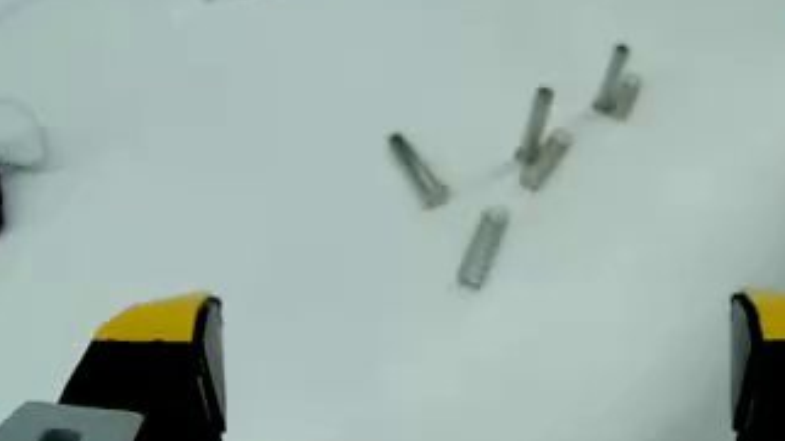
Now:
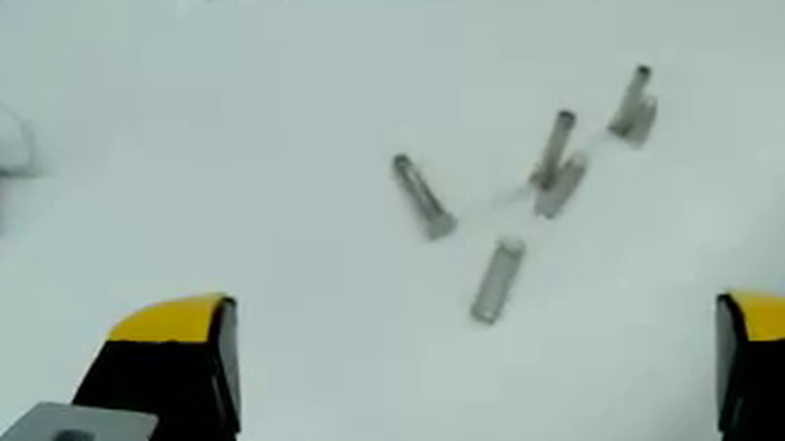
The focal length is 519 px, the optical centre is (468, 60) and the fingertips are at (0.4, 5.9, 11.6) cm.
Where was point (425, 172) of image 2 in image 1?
[419, 148]
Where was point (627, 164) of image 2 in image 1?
[613, 140]
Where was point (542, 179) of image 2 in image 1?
[527, 154]
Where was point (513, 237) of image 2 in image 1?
[498, 208]
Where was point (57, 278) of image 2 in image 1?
[70, 266]
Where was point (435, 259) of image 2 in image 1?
[428, 230]
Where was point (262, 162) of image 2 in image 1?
[261, 148]
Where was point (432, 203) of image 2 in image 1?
[428, 176]
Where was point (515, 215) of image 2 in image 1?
[503, 187]
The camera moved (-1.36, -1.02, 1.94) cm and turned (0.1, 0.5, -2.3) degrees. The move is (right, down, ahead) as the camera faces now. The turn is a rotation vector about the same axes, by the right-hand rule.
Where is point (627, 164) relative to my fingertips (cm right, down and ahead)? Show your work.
Same point in image 1: (613, 140)
Lens distortion: too large to triangulate
Depth by eye ≈ 35.4 cm
Right of the camera ≈ 11.4 cm
Down from the camera ≈ 7.4 cm
From the fingertips = (right, down, depth) - fingertips = (11.4, 7.4, 35.4) - (0.4, 5.9, 11.6) = (11.0, 1.5, 23.8) cm
If I closed now, would that point be between the fingertips? no
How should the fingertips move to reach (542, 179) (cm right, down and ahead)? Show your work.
Same point in image 1: (527, 154)
Lens distortion: too large to triangulate
Depth by eye ≈ 32.2 cm
Right of the camera ≈ 4.7 cm
Down from the camera ≈ 7.5 cm
From the fingertips = (right, down, depth) - fingertips = (4.7, 7.5, 32.2) - (0.4, 5.9, 11.6) = (4.3, 1.6, 20.6) cm
If I closed now, would that point be between the fingertips? no
